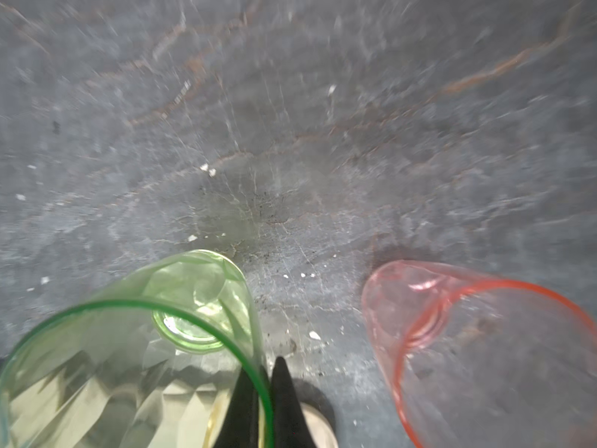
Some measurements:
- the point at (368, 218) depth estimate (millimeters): 199
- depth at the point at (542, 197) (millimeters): 204
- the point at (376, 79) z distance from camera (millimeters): 192
